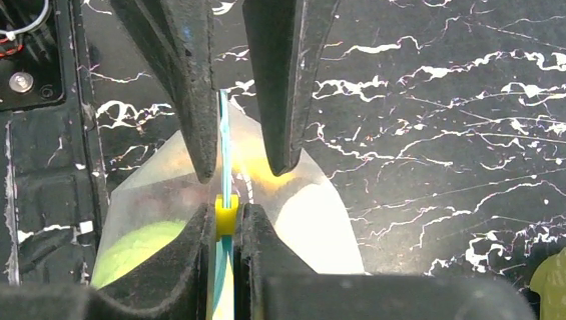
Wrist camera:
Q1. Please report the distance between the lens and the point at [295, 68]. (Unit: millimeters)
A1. 134

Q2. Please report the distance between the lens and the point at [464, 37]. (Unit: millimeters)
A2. 487

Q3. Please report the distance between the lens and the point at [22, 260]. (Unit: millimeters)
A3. 339

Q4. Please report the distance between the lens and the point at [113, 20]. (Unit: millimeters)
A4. 414

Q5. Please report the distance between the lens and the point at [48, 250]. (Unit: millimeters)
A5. 347

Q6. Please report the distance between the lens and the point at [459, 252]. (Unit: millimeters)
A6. 414

